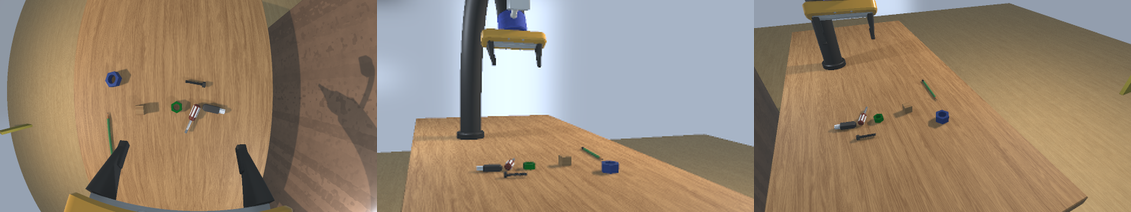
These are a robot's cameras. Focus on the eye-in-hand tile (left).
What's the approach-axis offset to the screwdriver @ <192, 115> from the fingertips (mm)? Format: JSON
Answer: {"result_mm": 178}
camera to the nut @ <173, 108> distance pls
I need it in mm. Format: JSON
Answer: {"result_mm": 343}
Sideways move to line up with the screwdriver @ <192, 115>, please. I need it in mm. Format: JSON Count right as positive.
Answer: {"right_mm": 11}
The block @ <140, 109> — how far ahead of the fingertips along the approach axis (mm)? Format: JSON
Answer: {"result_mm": 179}
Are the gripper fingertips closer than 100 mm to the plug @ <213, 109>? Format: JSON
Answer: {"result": false}
